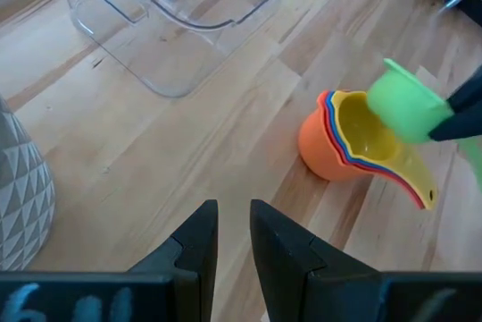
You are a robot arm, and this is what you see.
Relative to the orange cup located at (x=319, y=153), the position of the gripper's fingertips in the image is lower.
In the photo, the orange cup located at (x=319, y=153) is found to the right of the gripper.
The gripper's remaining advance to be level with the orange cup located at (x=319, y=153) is 17 cm.
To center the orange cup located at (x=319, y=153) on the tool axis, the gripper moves 9 cm to the right and 3 cm down.
